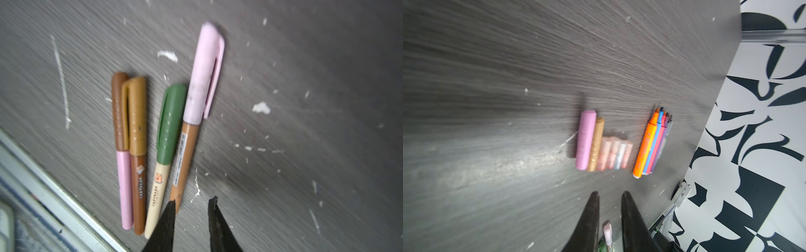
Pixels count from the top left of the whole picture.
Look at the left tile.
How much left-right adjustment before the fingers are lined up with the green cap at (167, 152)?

0.8 inches to the left.

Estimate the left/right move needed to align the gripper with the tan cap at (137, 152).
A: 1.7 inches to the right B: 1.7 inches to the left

B

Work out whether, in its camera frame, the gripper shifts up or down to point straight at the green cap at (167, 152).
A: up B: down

A

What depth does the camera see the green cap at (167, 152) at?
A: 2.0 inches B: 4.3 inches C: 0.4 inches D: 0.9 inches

B

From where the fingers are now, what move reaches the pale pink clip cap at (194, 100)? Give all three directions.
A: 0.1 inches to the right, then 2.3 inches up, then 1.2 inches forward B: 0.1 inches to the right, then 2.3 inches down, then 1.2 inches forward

A

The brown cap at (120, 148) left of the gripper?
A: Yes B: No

A

